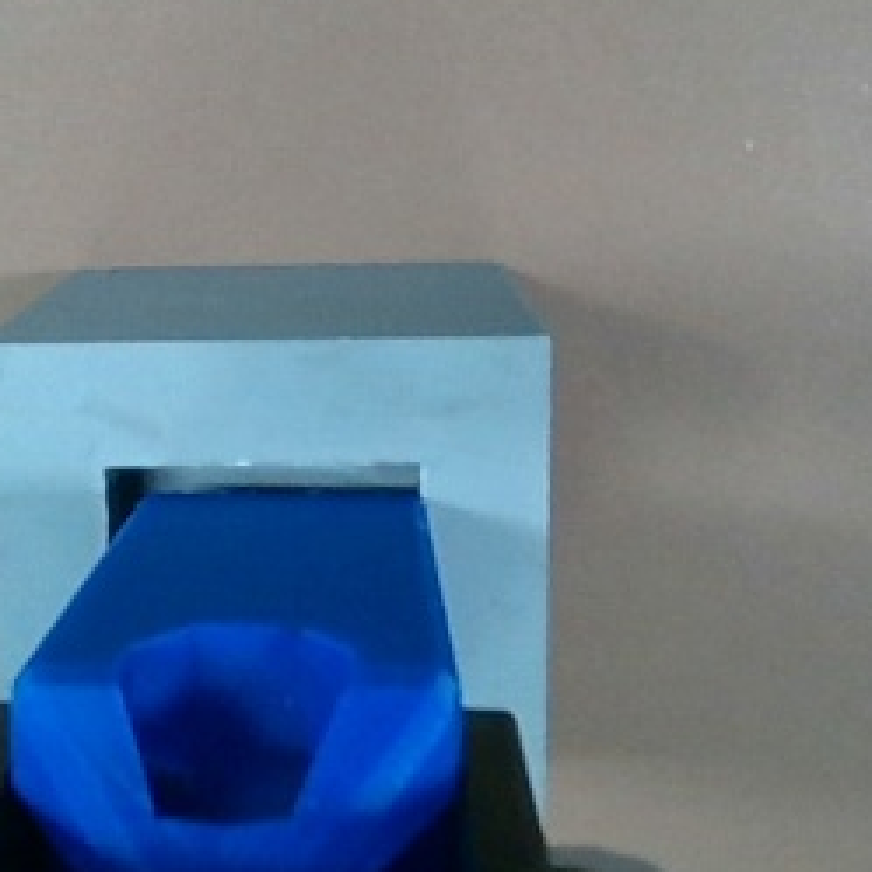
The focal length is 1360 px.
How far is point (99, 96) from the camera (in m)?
0.28
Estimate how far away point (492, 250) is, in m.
0.28
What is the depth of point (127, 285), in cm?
26.5
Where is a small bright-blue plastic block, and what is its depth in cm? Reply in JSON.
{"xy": [239, 705], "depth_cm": 14.7}
